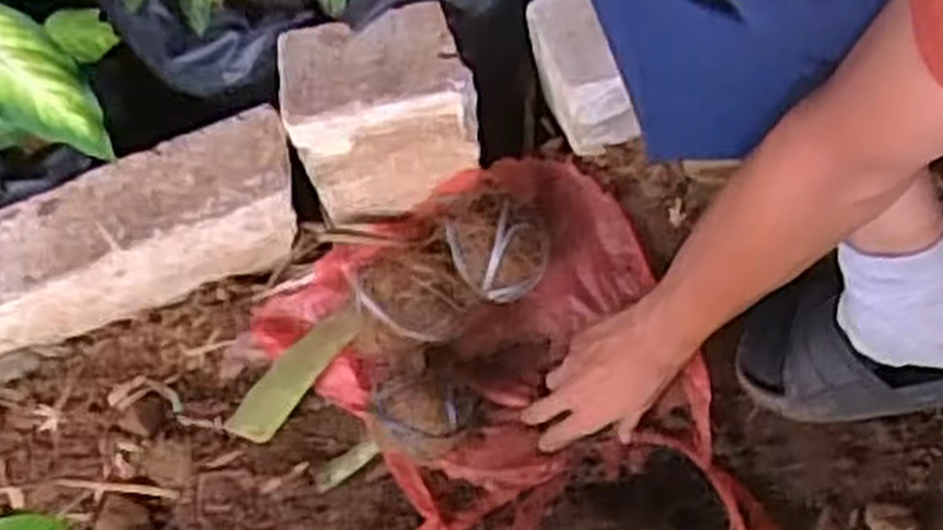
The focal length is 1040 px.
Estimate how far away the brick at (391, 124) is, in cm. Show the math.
Edges: (343, 23), (384, 210)
Actual size ~ 15.3 cm
Size in the image = sqrt((384 - 343)**2 + (210 - 23)**2) = 191 px
Distance = focal length * actual size / size in the image = 1040 * 15.3 / 191 = 83.3 cm
